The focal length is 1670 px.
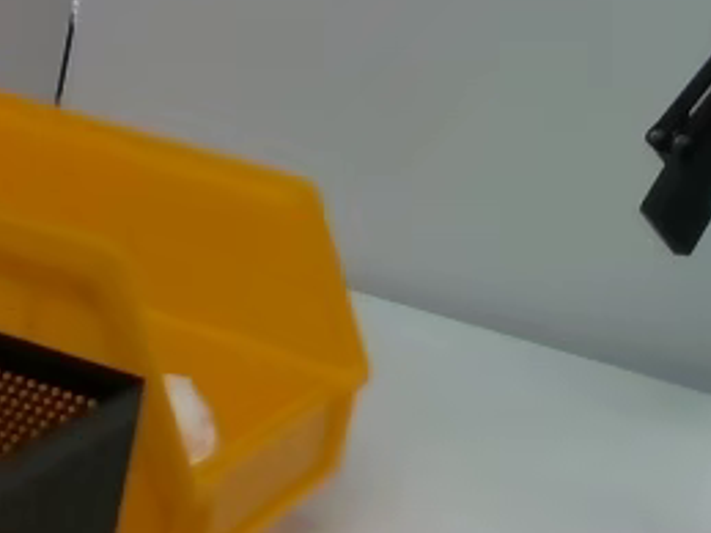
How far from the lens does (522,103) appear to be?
893 mm

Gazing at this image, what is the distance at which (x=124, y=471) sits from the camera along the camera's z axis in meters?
0.398

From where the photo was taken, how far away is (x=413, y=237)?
0.927 meters

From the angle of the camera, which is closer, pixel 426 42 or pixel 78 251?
pixel 78 251

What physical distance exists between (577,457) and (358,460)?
0.108 m

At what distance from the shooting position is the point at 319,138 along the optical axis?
93.3cm

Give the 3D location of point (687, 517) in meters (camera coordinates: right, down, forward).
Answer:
(0.136, 0.103, 0.686)

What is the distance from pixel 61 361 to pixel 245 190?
191 millimetres

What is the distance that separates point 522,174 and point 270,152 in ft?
0.478

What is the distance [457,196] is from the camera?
0.914 metres

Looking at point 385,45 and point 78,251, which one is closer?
point 78,251

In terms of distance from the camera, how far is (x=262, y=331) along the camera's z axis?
23.45 inches

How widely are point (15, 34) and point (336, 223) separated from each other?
20.1 centimetres

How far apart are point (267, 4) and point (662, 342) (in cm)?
28.6

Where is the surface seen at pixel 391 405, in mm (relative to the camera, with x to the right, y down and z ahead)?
(16, 61, 746)

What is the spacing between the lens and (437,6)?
897 mm

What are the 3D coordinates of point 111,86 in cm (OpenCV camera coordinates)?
(-13.9, -10.3, 96.4)

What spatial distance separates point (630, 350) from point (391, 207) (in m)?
0.153

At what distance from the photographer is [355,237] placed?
3.075 ft

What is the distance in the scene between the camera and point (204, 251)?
0.595m
